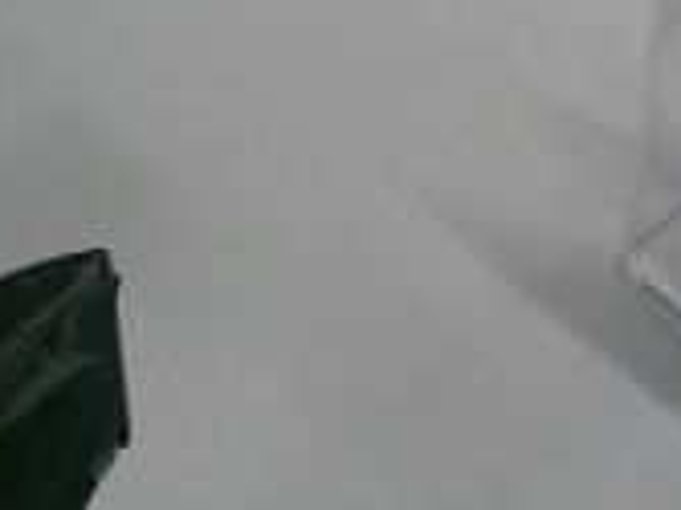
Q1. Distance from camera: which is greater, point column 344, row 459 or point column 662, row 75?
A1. point column 344, row 459

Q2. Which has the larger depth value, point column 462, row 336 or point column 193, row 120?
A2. point column 193, row 120

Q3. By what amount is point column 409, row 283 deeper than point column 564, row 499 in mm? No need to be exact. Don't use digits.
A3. forty-seven millimetres

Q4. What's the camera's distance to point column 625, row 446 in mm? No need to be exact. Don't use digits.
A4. two hundred fifteen millimetres

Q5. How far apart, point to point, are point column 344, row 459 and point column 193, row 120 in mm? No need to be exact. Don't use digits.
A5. one hundred forty-two millimetres

